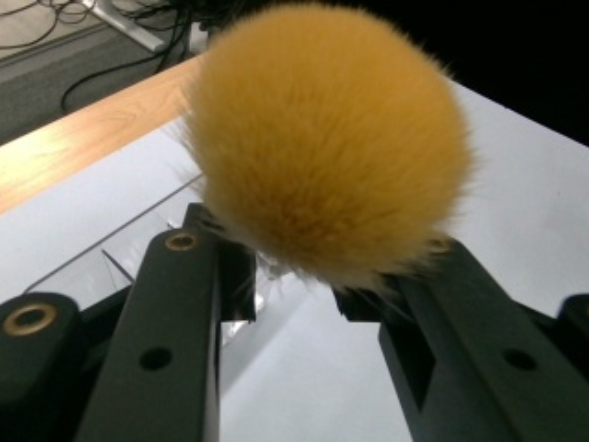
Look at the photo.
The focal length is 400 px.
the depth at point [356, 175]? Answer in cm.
Roughly 7.1 cm from the viewpoint.
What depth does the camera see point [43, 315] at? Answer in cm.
Its depth is about 6.2 cm.
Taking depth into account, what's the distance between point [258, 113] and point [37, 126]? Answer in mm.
Looks like 1527 mm.
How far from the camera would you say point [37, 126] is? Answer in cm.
Roughly 129.0 cm.
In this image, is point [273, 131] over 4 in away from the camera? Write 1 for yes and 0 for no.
0
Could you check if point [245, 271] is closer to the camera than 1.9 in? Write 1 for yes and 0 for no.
0
